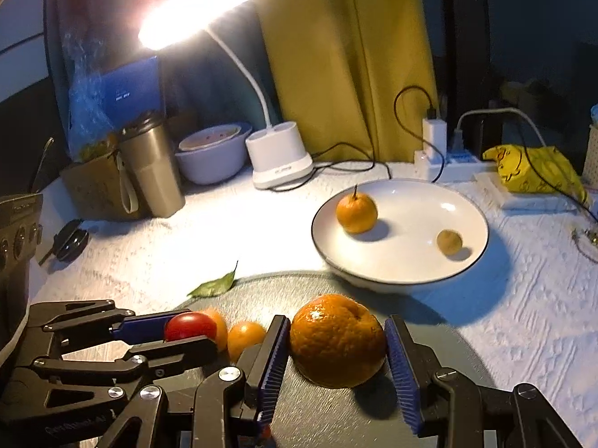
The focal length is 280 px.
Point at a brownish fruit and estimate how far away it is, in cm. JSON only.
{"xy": [449, 242], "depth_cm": 24.5}
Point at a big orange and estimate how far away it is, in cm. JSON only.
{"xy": [339, 341], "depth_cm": 10.1}
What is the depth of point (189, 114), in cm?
47.5
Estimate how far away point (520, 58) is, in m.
0.332
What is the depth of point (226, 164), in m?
0.435
